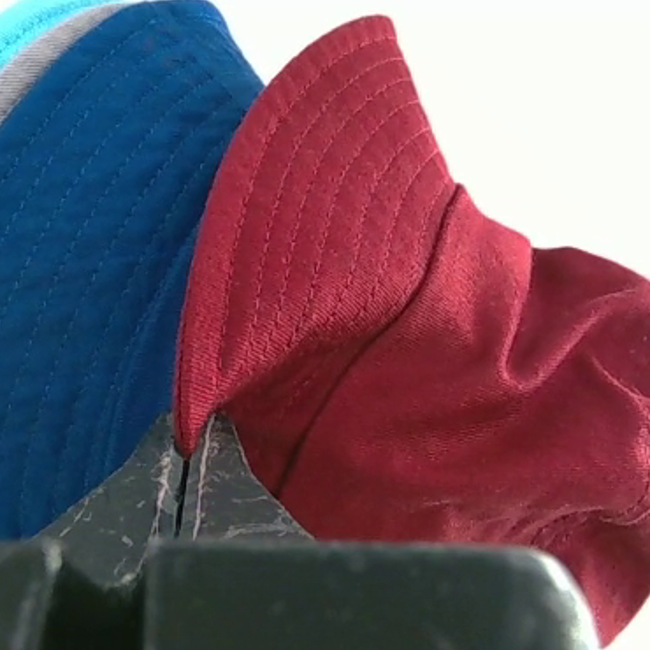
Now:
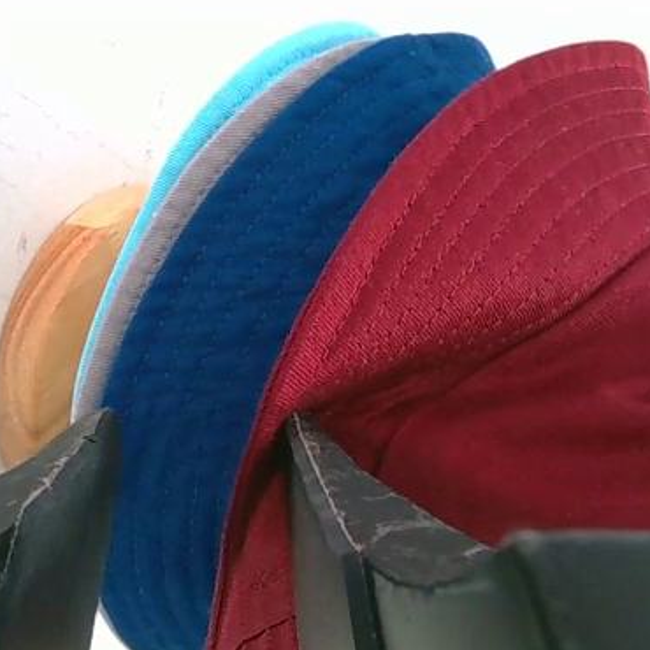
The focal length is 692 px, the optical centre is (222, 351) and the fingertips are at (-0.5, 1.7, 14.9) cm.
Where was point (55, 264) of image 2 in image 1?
out of view
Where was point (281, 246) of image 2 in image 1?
[52, 231]
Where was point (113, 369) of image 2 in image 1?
out of view
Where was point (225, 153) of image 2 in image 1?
out of view
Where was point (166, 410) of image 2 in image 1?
out of view
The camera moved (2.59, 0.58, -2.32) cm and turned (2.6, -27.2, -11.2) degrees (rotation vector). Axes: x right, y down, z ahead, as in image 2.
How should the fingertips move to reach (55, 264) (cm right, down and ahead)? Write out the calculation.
Match in image 1: out of view, so can't triangulate
Depth ≈ 25.0 cm
Right of the camera = (x − centre x) × depth / focal length = (55 − 222) × 25.0 / 692 = -6.0 cm
Down from the camera = (y − centre y) × depth / focal length = (264 − 351) × 25.0 / 692 = -3.1 cm
From the fingertips = (right, down, depth) − fingertips = (-6.0, -3.1, 25.0) − (-0.5, 1.7, 14.9) = (-5.5, -4.8, 10.1) cm
Would the fingertips close on that exact spot? no
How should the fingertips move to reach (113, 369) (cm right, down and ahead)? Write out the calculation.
Match in image 1: out of view, so can't triangulate
Depth ≈ 15.4 cm
Right of the camera = (x − centre x) × depth / focal length = (113 − 222) × 15.4 / 692 = -2.4 cm
Down from the camera = (y − centre y) × depth / focal length = (369 − 351) × 15.4 / 692 = 0.4 cm
From the fingertips = (right, down, depth) − fingertips = (-2.4, 0.4, 15.4) − (-0.5, 1.7, 14.9) = (-1.9, -1.3, 0.5) cm
Would the fingertips close on that exact spot? maybe
